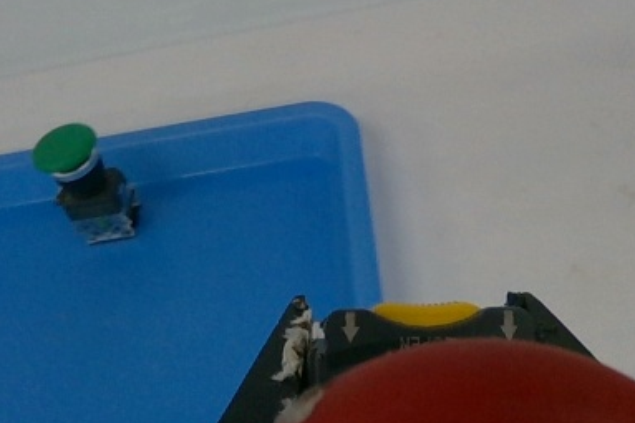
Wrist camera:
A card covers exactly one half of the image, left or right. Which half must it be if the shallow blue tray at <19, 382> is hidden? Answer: left
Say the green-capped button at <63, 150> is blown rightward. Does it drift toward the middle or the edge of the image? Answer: the middle
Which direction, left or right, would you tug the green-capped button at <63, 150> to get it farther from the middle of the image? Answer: left
